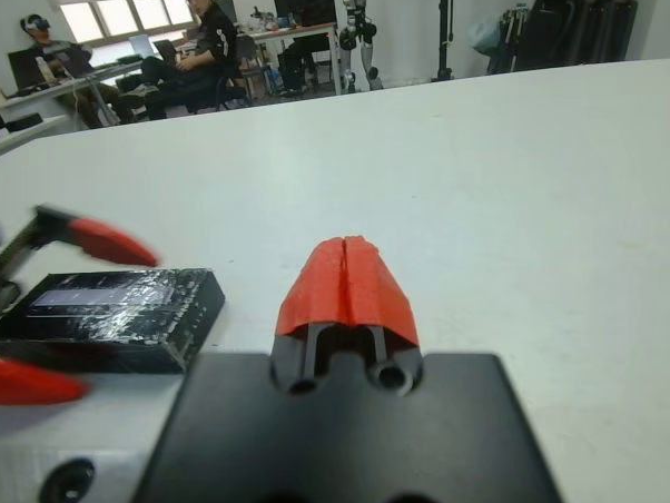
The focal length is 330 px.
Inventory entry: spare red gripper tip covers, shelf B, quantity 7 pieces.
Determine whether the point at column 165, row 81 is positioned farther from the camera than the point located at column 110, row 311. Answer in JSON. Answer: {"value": true}
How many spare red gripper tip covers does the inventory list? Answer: The inventory lists 7 pieces.
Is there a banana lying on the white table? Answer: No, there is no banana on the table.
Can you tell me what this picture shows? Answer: A closed red-tipped gripper reaches over a white table, with another red-tipped gripper around a scuffed black block on the left and people sitting at desks in the background.
